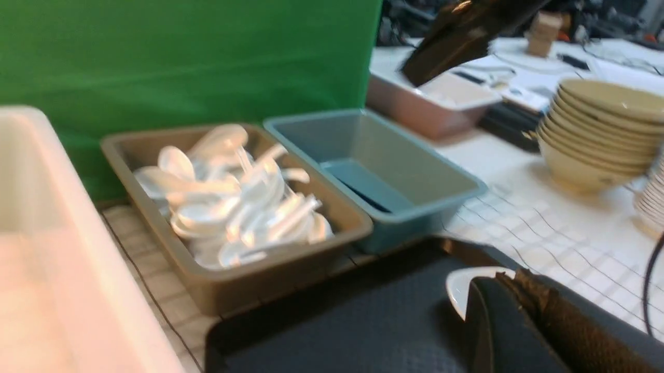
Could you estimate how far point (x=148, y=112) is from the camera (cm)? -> It's 63.9 centimeters away.
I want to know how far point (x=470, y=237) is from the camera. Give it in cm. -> 74.6 centimeters or so.
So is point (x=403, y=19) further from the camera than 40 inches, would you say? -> yes
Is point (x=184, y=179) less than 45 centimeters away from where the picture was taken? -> no
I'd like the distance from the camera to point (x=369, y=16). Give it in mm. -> I'd estimate 794 millimeters.
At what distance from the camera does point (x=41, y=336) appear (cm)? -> The camera is 45.9 centimeters from point (x=41, y=336).
